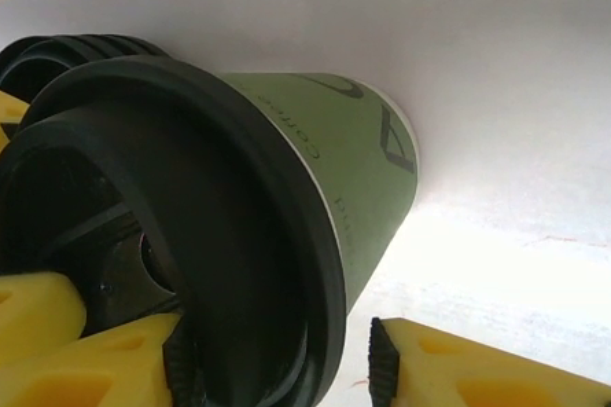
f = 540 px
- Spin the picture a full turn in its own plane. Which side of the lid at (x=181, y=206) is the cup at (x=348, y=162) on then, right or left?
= right
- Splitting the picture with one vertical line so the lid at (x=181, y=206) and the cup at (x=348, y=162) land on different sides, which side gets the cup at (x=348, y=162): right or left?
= right
